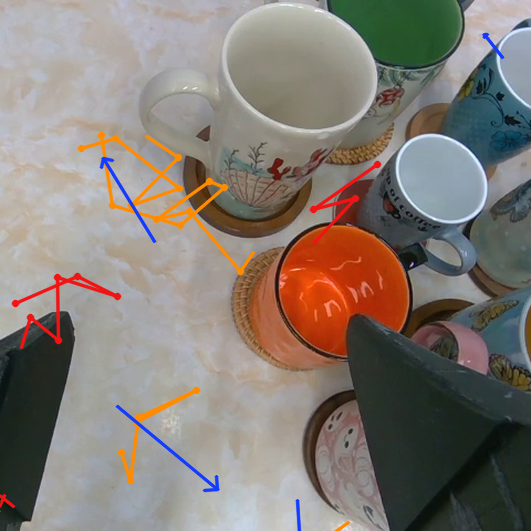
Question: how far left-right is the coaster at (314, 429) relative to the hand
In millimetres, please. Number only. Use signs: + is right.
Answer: 80

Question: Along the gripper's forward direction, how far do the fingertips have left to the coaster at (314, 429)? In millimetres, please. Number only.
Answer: 53

